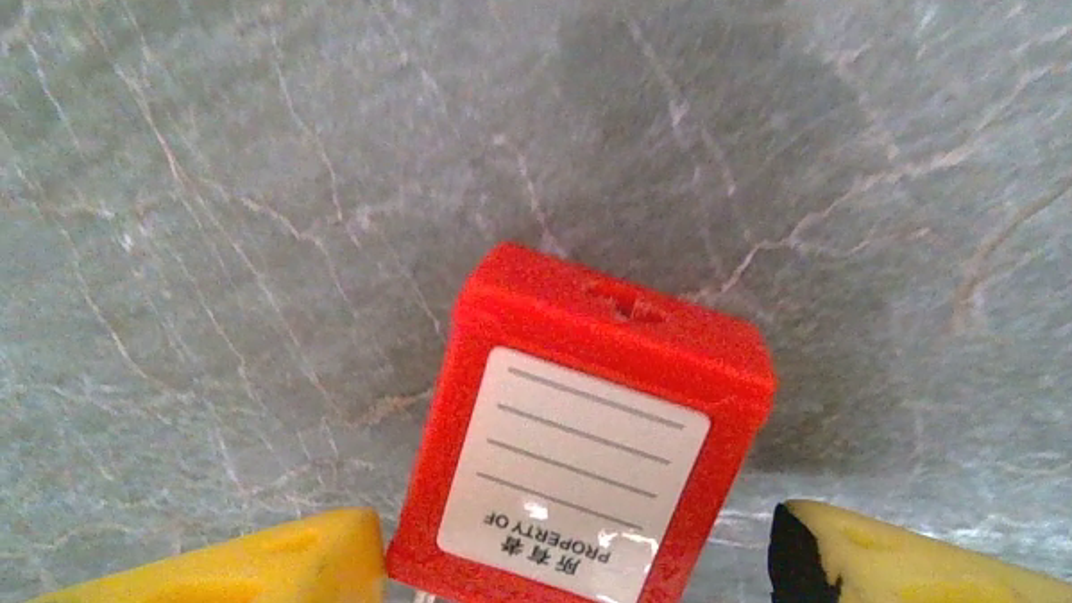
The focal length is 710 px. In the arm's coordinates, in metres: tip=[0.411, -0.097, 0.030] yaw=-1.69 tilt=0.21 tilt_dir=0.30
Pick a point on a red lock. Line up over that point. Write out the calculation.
Red lock: pixel (582, 448)
Spot straight below the gripper: (572, 539)
Offset right in the image ≈ 0.002 m
Offset up in the image ≈ 0.018 m
Image right, in the arm's axes = (cos(yaw), sin(yaw)) = (cos(-1.69), sin(-1.69)) = (-0.119, -0.993)
Image up, in the arm's axes = (-sin(yaw), cos(yaw)) = (0.993, -0.119)
Move = offset right × image right + offset up × image up = 0.002 × (-0.119, -0.993) + 0.018 × (0.993, -0.119) = (0.018, -0.004) m
Target = tip + move = (0.411, -0.097) + (0.018, -0.004) = (0.429, -0.101) m
Length of the move = √(0.018² + (-0.004)²) = 0.018 m
Lined up to begin with (within 0.02 m)? 0.018 < 0.02, so yes
